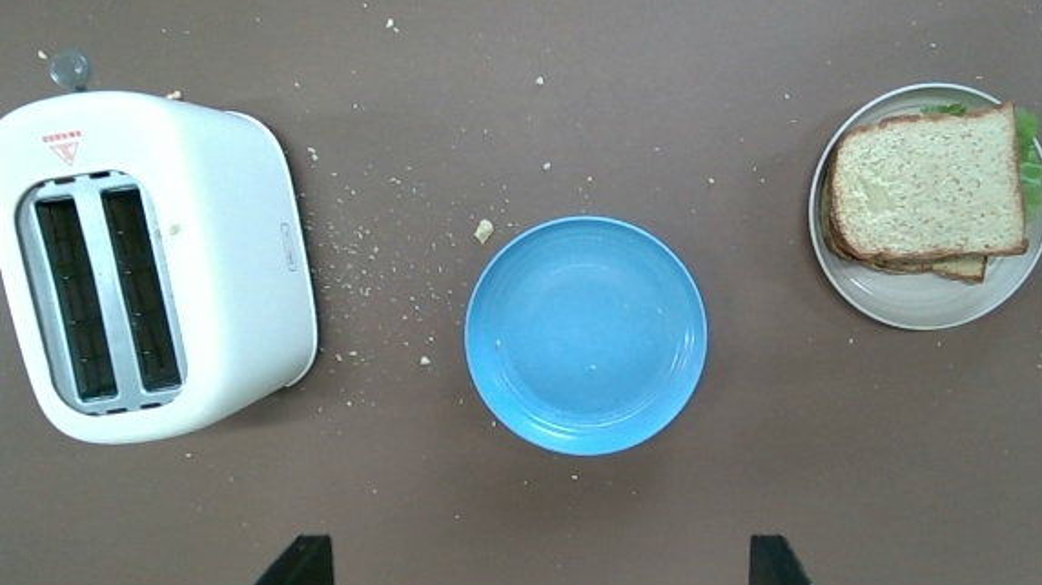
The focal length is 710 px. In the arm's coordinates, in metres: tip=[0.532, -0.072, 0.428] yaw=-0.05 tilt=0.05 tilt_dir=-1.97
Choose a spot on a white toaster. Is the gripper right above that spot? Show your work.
White toaster: pixel (155, 257)
Spot straight below the gripper: (585, 290)
Gap right in the image ≈ -0.261 m
Gap up in the image ≈ 0.047 m
Image right, in the arm's axes = (cos(yaw), sin(yaw)) = (cos(-0.05), sin(-0.05)) = (0.999, -0.050)
Image up, in the arm's axes = (-sin(yaw), cos(yaw)) = (0.050, 0.999)
Move = gap right × image right + gap up × image up = -0.261 × (0.999, -0.050) + 0.047 × (0.050, 0.999) = (-0.258, 0.060) m
Goal = tip + move = (0.532, -0.072) + (-0.258, 0.060) = (0.274, -0.012) m
Length of the move = √((-0.258)² + 0.060²) = 0.265 m
Lined up (within 0.02 m)? 0.265 ≥ 0.02, so no
